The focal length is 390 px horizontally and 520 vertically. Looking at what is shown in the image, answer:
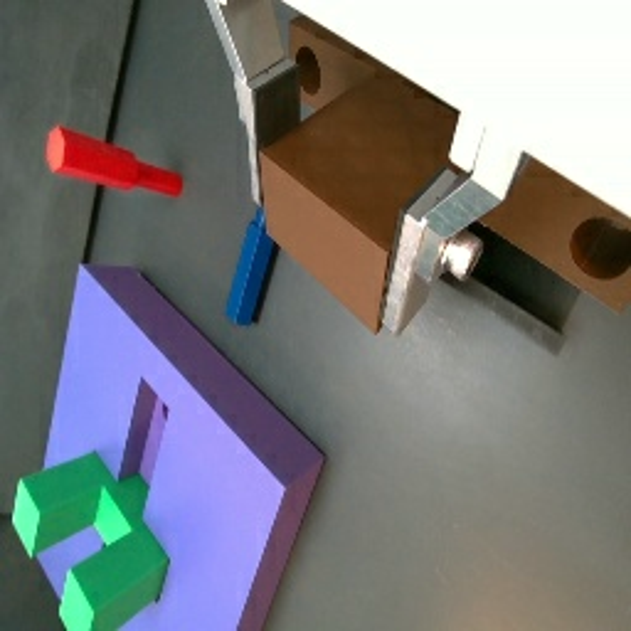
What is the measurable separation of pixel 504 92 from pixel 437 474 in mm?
198

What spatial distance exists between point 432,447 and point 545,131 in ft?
0.624

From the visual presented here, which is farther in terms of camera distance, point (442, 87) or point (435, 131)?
point (435, 131)

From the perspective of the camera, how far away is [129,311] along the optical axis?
11.73 inches

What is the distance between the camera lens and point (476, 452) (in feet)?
0.722

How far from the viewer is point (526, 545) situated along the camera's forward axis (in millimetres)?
209

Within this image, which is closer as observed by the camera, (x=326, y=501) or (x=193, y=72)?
(x=326, y=501)

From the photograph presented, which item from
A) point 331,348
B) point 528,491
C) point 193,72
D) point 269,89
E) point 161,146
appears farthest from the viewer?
point 161,146

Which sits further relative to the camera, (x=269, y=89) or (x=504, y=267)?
(x=504, y=267)

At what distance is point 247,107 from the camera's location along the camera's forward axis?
0.472ft

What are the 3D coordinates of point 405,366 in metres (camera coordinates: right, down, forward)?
(0.060, 0.022, 0.240)

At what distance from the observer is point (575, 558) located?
0.198m

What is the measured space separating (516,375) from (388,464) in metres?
0.087

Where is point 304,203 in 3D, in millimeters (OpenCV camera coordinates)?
(-1, -32, 143)

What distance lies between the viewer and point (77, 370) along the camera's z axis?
32.9 cm

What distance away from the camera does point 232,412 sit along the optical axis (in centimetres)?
25.6

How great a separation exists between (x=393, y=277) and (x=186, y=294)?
24.9cm

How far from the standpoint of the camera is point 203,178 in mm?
320

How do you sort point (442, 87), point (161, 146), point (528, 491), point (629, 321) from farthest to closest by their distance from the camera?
point (161, 146) > point (528, 491) > point (629, 321) > point (442, 87)

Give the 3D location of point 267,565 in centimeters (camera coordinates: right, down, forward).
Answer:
(-2.6, 12.1, 24.9)

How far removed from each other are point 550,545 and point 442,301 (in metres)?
0.113

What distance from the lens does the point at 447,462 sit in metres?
0.229

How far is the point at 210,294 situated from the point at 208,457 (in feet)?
0.354
